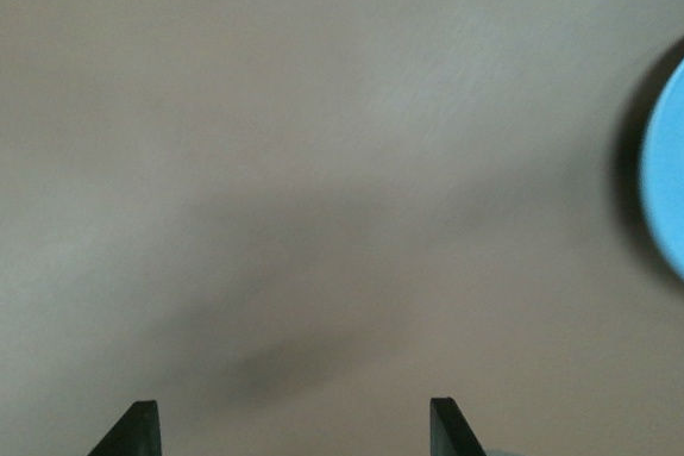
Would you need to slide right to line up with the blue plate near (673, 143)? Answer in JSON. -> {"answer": true}
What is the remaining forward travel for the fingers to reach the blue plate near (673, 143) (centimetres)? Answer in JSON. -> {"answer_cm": 13.4}
